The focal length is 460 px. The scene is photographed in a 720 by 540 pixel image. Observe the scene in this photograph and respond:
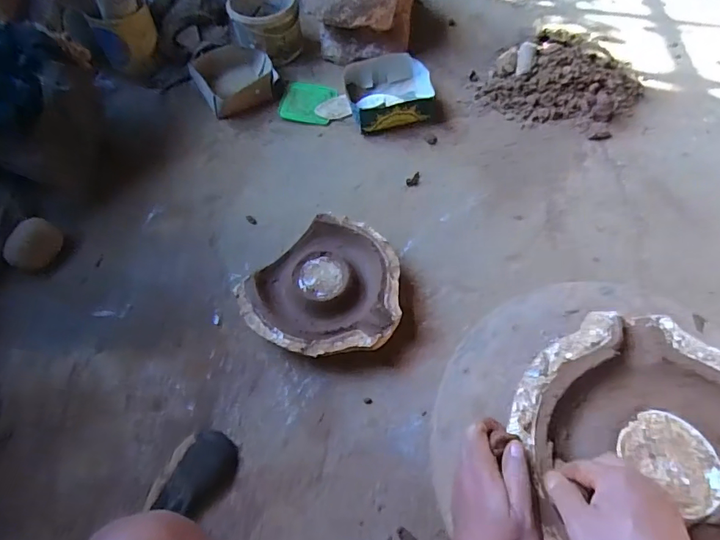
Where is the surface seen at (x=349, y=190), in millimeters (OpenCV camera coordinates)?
(-24, -180, 1034)

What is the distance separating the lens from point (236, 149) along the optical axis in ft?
3.603

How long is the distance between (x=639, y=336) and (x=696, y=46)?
1.184m

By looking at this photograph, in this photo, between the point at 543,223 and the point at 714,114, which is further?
the point at 714,114

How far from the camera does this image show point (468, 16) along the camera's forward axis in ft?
4.399

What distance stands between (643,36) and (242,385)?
135.0cm

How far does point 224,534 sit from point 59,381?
416 millimetres

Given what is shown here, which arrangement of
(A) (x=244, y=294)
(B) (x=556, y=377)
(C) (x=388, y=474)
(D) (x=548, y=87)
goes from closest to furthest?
(B) (x=556, y=377) < (C) (x=388, y=474) < (A) (x=244, y=294) < (D) (x=548, y=87)

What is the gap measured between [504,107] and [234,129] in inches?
26.35

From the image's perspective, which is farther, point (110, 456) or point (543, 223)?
point (543, 223)

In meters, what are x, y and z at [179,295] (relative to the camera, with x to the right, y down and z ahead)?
(-0.358, 0.052, 0.908)

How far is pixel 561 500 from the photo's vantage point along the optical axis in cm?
39.2

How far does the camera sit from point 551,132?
1.097 meters

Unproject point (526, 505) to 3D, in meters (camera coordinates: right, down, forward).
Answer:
(0.145, 0.204, 0.397)

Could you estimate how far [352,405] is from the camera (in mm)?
805

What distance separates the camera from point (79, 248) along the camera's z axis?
989 mm

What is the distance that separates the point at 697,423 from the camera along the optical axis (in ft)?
1.519

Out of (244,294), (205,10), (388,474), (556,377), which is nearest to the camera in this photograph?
(556,377)

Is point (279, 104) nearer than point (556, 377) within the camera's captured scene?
No

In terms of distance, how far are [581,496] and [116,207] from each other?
1.040 meters

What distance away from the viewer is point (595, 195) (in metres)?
0.988

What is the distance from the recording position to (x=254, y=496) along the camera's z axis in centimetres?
72.7

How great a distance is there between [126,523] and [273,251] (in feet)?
2.137
